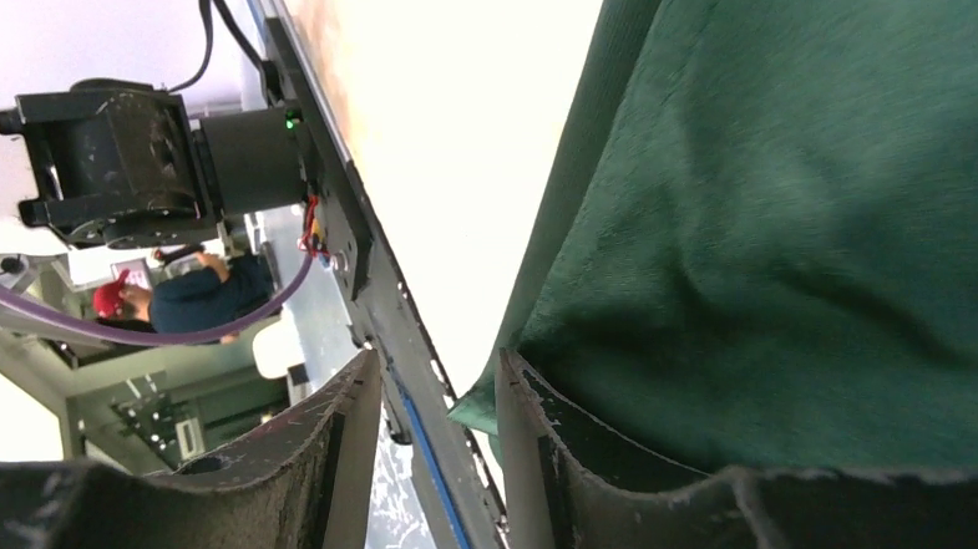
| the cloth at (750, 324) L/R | Right. |
